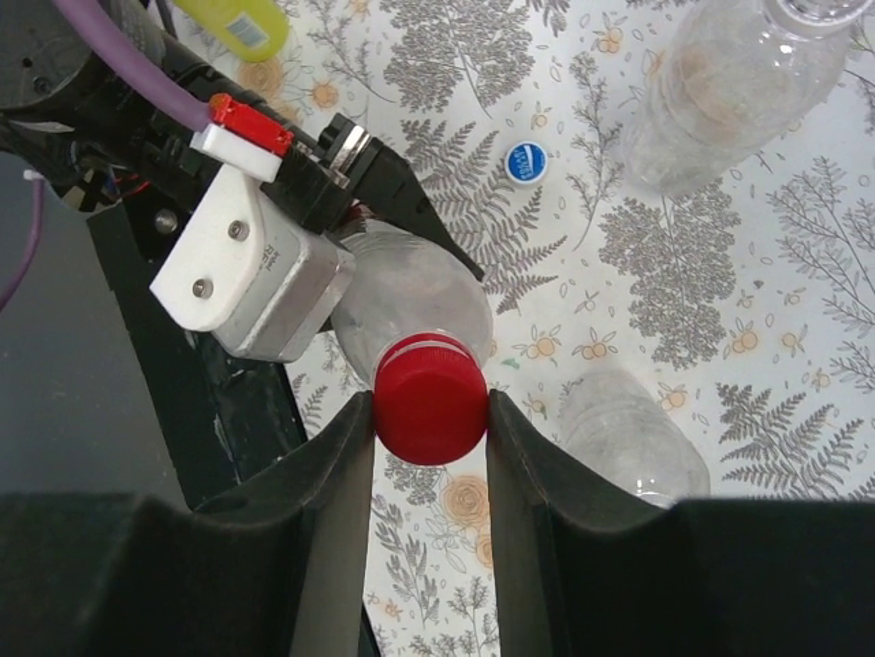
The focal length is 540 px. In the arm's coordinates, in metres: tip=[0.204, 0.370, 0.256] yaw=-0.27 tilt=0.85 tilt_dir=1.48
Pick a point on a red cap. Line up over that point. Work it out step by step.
Red cap: pixel (431, 398)
Going straight down, the gripper lands at: (433, 403)
Error right in the picture ≈ 0.002 m
Error up in the picture ≈ 0.003 m
Picture right, in the arm's axes = (cos(yaw), sin(yaw)) = (cos(-0.27), sin(-0.27)) = (0.964, -0.267)
Picture up, in the arm's axes = (-sin(yaw), cos(yaw)) = (0.267, 0.964)
Move = error right · picture right + error up · picture up = 0.002 · (0.964, -0.267) + 0.003 · (0.267, 0.964) = (0.003, 0.002) m
Goal = tip + move = (0.204, 0.370) + (0.003, 0.002) = (0.207, 0.372) m
Distance to move = √(0.003² + 0.002²) = 0.004 m
Lined up to begin with (within 0.02 m)? 0.004 < 0.02, so yes
